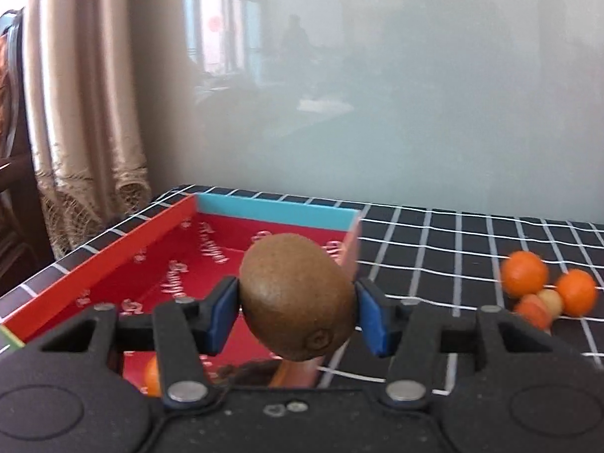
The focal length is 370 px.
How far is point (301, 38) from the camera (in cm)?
49.1
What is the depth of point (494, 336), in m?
0.072
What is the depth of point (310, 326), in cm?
11.3
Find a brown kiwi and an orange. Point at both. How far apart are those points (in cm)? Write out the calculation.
Brown kiwi: at (297, 295), depth ≈ 11.5 cm
Orange: at (523, 273), depth ≈ 25.4 cm
Offset in the image plane ≈ 18.4 cm
Depth offset = 25.4 − 11.5 = 13.9 cm
Straight-line distance = √(offset in the image plane² + depth offset²) = √(18.4² + 13.9²) = 23.1 cm
